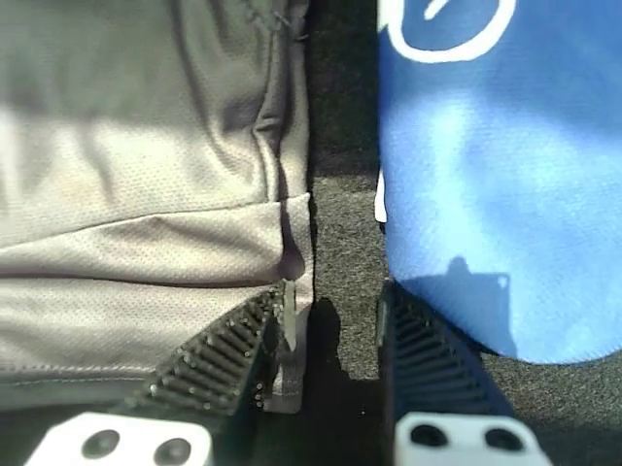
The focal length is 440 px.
For the point at 235,294 versus the point at 487,382, closer to the camera is the point at 487,382.
The estimated distance from the point at 487,382 to the point at 307,47 is 11.8 centimetres.
Looking through the camera, the point at 265,340 is about 11.5 centimetres away.
A straight line from the point at 158,116 to the point at 265,340 would be 8.6 centimetres long.
Along the camera's viewing axis, the point at 158,116 is 15.1 centimetres out.
